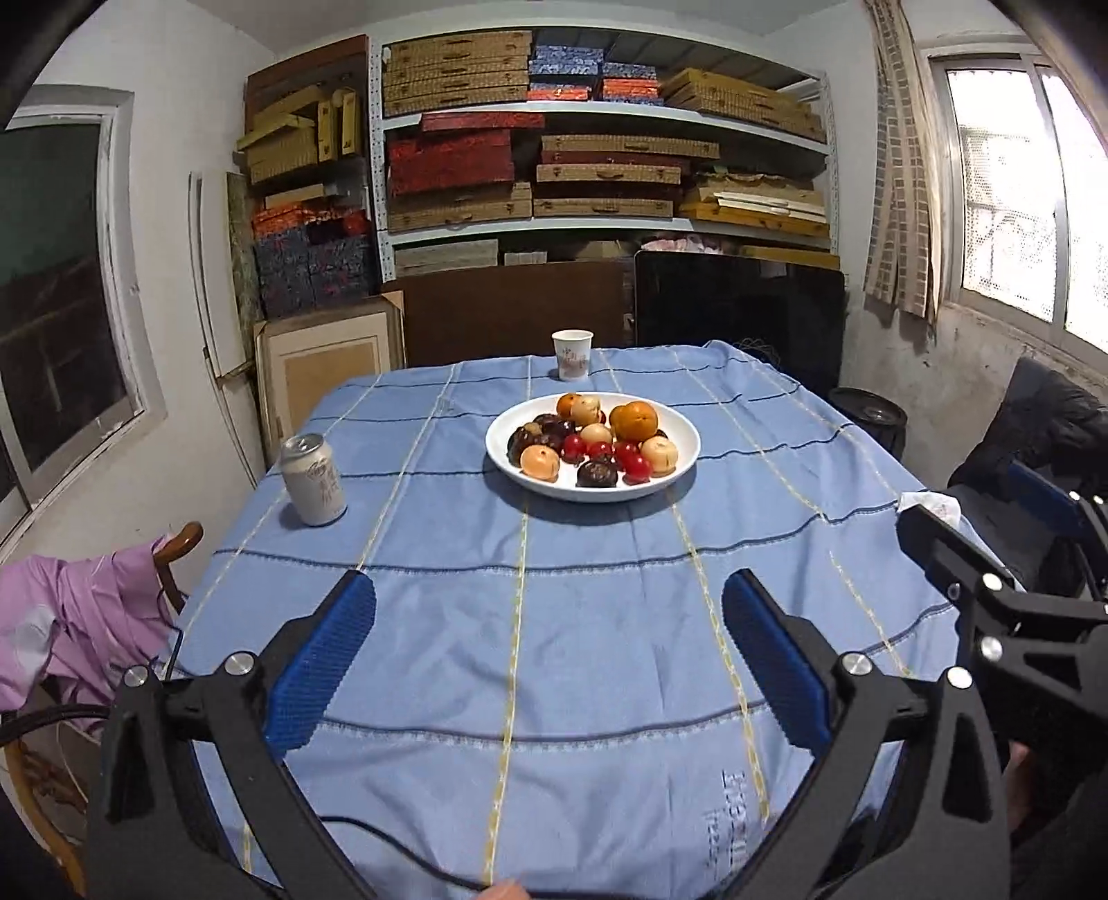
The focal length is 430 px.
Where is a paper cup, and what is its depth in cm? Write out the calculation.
Position in the image: (571, 345)
Edges: (572, 329), (572, 379)
Span in the image = 379 − 329 = 50 px
Physical span ≈ 9.0 cm
Distance from the camera = focal length × physical span ÷ span in the image = 430 × 9.0 ÷ 50 = 77.4 cm
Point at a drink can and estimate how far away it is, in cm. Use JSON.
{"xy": [309, 473], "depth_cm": 39.1}
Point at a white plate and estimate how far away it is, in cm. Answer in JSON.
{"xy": [678, 429], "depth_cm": 52.8}
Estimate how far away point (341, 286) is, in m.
1.459
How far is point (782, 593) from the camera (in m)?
0.310
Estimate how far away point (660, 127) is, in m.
1.288
